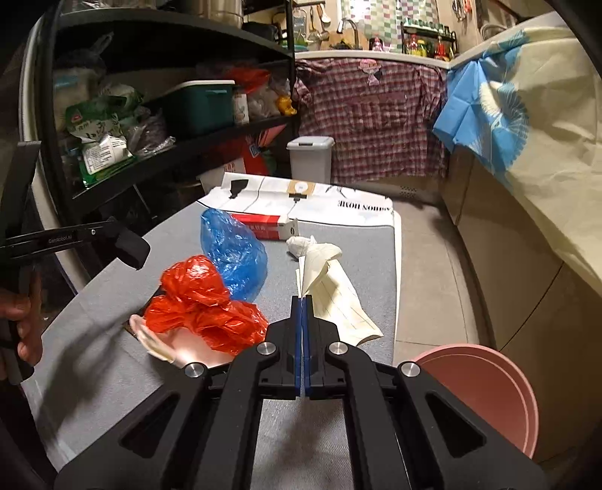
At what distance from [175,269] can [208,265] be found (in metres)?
0.036

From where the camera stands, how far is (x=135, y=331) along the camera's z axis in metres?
0.152

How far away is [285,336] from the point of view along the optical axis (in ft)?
0.296

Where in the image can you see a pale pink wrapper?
(169, 343)

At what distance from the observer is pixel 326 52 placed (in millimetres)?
856

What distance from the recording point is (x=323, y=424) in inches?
5.68

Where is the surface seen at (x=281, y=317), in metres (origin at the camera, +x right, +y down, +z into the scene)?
(-0.021, 0.078, 0.248)

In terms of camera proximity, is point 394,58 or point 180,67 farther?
point 394,58

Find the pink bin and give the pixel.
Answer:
(489, 396)

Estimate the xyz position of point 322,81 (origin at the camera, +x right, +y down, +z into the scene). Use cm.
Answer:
(11.0, -83.9, 94.8)

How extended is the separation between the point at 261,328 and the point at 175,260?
22.4 centimetres

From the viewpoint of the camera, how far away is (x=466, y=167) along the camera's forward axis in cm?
70.0

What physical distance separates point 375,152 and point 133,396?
4.150 ft

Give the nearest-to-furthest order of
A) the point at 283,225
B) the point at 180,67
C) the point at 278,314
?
the point at 278,314 < the point at 283,225 < the point at 180,67

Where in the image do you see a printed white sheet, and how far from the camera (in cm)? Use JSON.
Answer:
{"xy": [301, 204], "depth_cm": 47.8}

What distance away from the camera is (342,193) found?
48.2 cm

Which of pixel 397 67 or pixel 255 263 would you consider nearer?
pixel 255 263

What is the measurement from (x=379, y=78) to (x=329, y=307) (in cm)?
117.7

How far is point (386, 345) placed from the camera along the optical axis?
20.0cm

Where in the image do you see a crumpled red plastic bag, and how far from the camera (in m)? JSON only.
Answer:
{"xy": [203, 302], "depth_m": 0.177}

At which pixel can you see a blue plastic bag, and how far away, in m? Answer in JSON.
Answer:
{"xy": [233, 253], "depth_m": 0.276}

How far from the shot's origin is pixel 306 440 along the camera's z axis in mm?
134

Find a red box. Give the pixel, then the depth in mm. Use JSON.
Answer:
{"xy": [260, 226], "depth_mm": 372}
